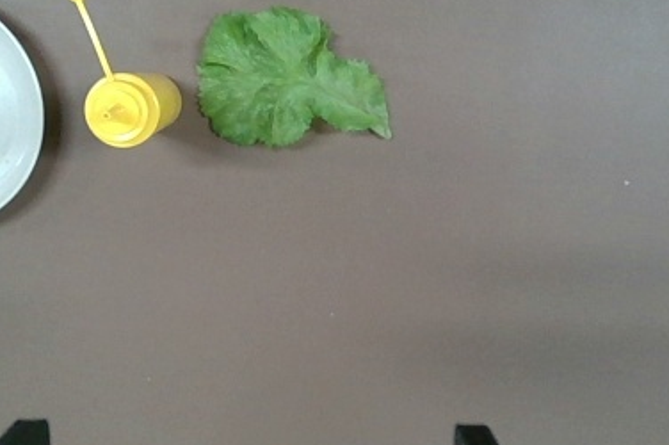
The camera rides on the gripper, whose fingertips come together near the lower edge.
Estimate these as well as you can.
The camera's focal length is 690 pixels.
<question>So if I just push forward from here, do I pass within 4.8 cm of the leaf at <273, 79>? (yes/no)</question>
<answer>no</answer>
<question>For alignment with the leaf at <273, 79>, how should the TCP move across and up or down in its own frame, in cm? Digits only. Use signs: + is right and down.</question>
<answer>-1.0, -10.3</answer>
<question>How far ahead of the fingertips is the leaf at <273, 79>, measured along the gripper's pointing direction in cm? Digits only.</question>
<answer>42.0</answer>
